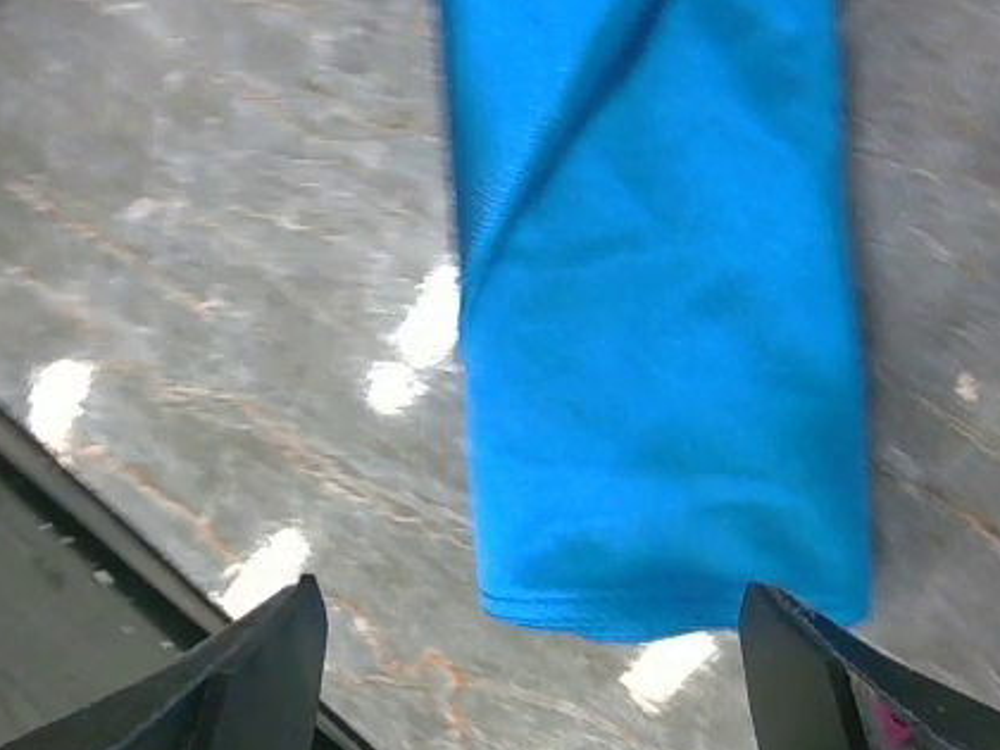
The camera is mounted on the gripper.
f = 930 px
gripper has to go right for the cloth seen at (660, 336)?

yes

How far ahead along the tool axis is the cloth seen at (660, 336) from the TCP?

about 7.2 cm

